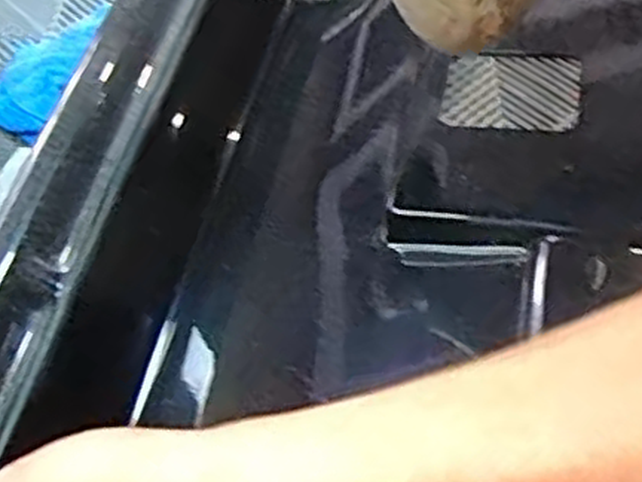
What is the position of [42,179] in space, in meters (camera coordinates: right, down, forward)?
(-0.122, -0.027, 0.367)

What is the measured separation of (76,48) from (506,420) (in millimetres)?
967

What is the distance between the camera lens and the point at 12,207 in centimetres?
35.8

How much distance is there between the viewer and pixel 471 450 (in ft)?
0.663

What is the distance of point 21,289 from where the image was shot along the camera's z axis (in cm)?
34.2

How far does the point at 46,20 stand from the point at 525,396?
1074mm

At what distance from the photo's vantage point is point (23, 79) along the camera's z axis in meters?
0.999

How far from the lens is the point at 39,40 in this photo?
1.097m

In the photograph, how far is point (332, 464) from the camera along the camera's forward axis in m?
0.214

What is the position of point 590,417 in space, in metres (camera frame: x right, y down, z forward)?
(0.057, 0.038, 0.195)

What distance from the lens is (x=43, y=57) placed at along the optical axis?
1.037m

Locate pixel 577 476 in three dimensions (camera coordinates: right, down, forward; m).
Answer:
(0.054, 0.050, 0.194)

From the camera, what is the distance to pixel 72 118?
391 mm

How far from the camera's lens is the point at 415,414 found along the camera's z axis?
0.704 ft
